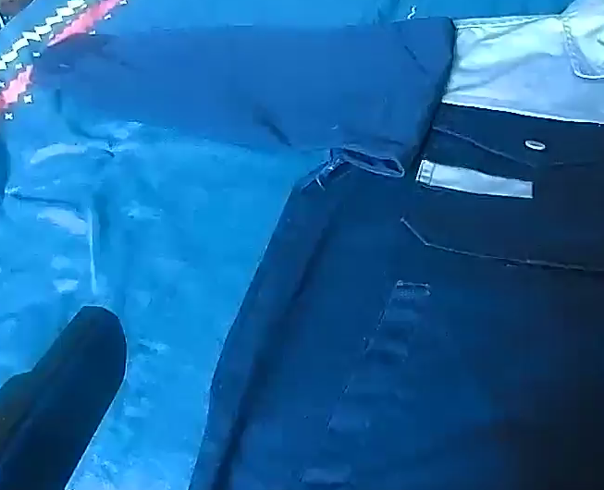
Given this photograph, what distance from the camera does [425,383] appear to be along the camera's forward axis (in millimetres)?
295

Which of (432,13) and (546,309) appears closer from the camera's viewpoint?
(546,309)

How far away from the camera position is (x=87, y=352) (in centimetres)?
9.4

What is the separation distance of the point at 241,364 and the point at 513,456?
0.158m

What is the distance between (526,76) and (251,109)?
239 millimetres

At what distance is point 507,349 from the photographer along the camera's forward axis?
296mm

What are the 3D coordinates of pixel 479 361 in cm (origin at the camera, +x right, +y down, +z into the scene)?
(9.4, 6.6, 29.6)

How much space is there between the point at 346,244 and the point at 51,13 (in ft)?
1.700

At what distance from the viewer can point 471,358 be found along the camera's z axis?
0.298m

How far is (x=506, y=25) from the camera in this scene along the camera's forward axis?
1.635 feet

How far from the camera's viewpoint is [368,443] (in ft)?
0.925

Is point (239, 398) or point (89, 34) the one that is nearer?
point (239, 398)

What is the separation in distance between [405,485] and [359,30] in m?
0.417

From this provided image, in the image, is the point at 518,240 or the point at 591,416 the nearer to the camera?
the point at 591,416

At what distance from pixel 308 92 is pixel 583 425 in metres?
0.337

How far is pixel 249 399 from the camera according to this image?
1.022 feet

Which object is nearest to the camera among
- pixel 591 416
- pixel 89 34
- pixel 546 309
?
pixel 591 416

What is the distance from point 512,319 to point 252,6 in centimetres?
45.5

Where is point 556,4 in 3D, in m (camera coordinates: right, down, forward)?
(0.268, -0.250, 0.518)

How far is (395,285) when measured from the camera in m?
0.339

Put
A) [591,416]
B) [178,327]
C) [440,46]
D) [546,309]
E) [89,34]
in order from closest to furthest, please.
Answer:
[591,416]
[546,309]
[178,327]
[440,46]
[89,34]

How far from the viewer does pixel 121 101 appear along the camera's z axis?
0.494 metres

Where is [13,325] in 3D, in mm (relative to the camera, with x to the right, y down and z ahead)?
(-201, 63, 359)
